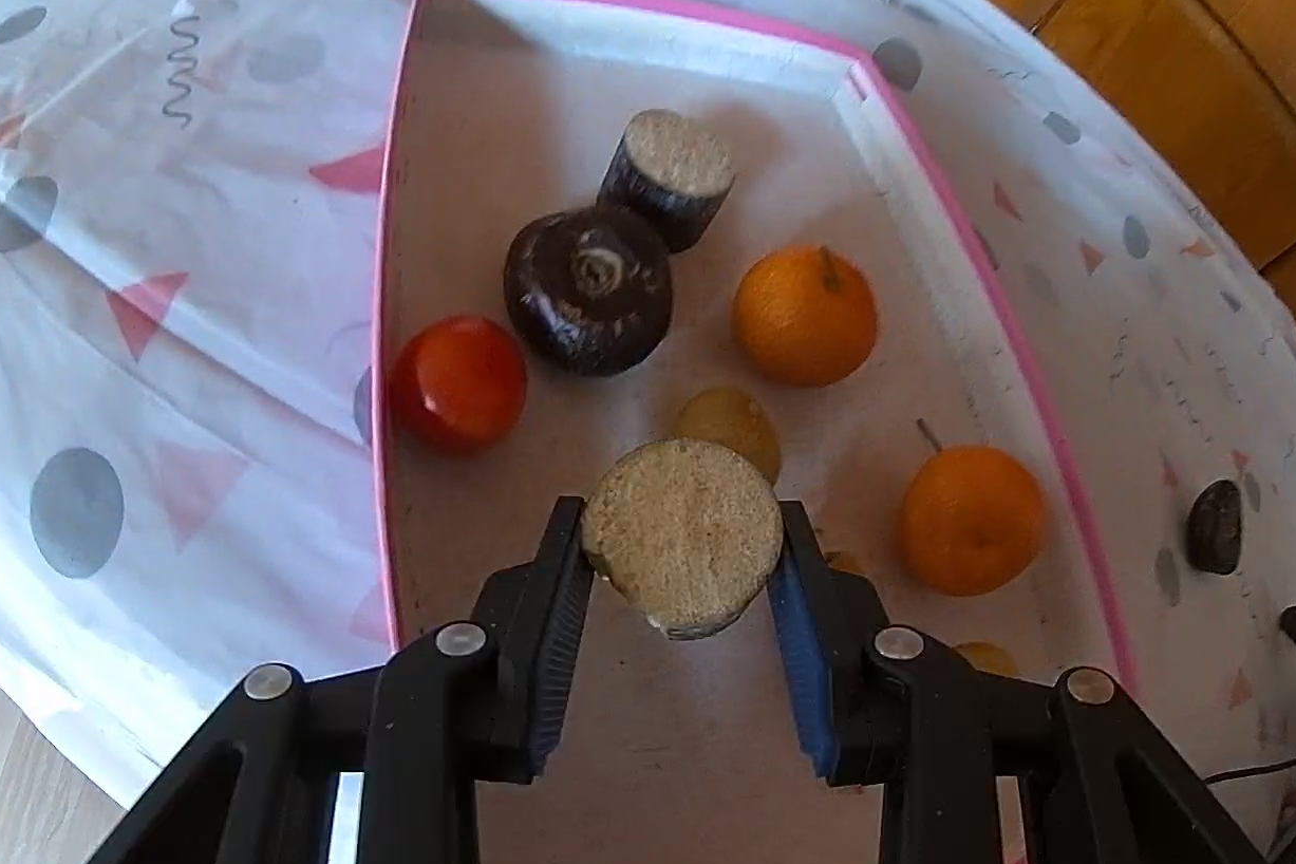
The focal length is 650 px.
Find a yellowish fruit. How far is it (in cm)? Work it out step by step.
Pixel: (730, 425)
Edge pixels: (685, 402), (779, 447)
Size in the image = √((779 - 685)² + (447 - 402)²) = 104 px
True size ≈ 2.4 cm
Distance = focal length × true size / size in the image = 650 × 2.4 / 104 = 15.0 cm
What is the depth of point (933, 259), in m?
0.225
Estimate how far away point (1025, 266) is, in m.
0.279
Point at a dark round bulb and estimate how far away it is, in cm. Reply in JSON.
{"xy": [589, 289], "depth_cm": 14.7}
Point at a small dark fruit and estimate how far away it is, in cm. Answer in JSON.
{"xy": [1216, 525], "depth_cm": 22.6}
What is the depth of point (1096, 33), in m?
0.397
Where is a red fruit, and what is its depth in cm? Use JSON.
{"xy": [457, 384], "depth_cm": 12.3}
